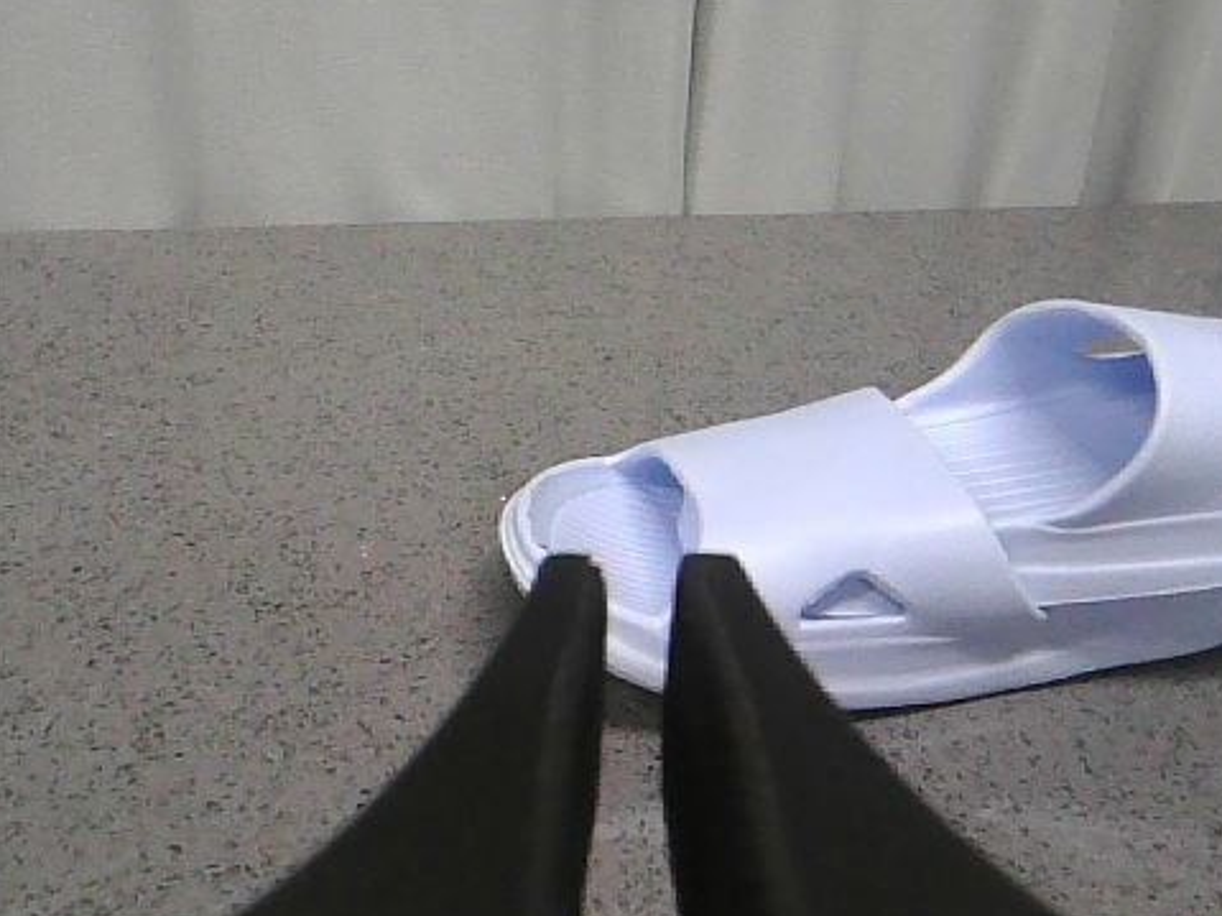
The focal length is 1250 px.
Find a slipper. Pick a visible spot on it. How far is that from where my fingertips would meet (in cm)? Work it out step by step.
Where the fingertips would meet: pixel (640, 644), depth ≈ 11.6 cm
Slipper: pixel (1111, 565), depth ≈ 33.4 cm
Forward = object depth - fingertip depth = 33.4 - 11.6 = 21.8 cm
Right of the fingertips ≈ 12.4 cm
Down from the fingertips ≈ 4.1 cm
Distance = sqrt(forward^2 + right^2 + down^2) = sqrt(21.8^2 + 12.4^2 + 4.1^2) = 25.4 cm
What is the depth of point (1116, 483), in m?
0.324
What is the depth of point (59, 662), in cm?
33.1
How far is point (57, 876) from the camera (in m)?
0.272
